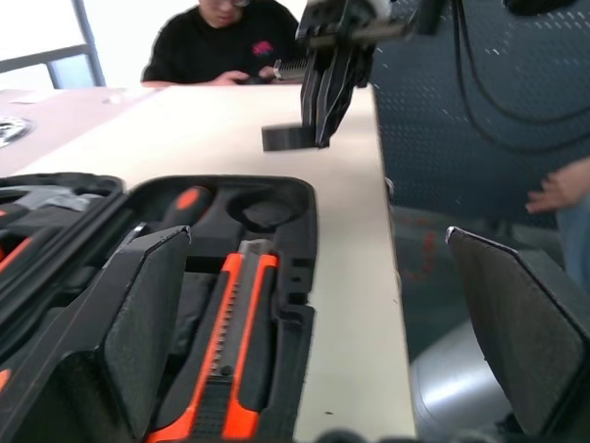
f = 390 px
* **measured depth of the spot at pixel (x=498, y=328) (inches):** 3.2
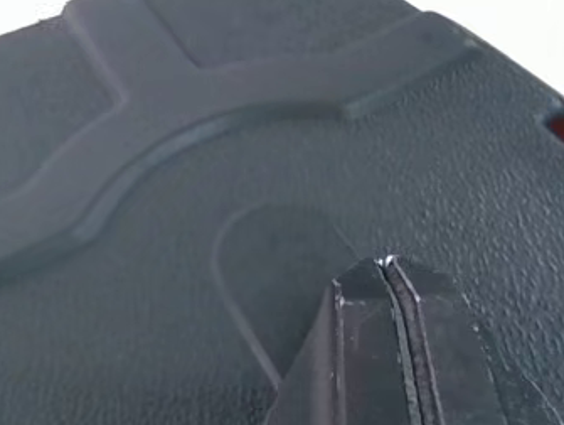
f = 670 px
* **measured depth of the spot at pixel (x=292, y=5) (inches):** 6.6
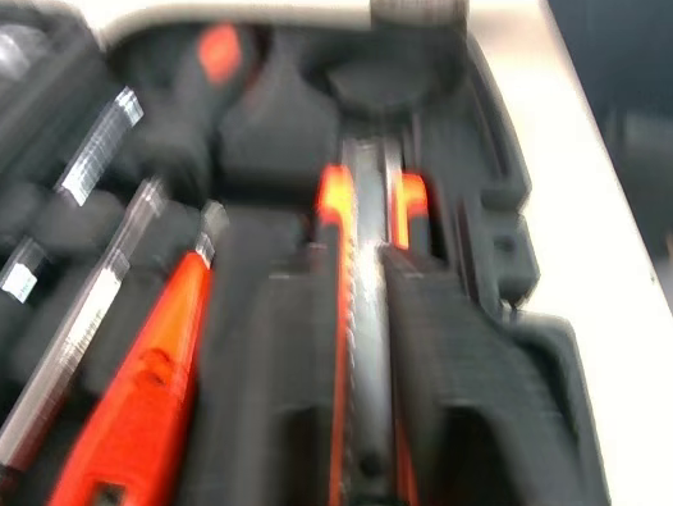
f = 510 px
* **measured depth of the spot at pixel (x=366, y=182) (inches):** 4.7
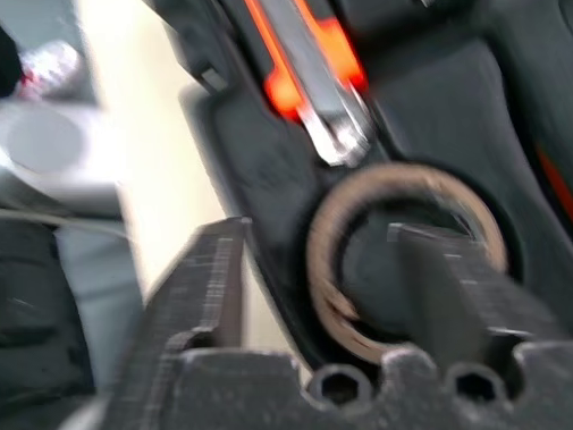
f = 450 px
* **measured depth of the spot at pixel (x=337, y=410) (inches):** 2.0
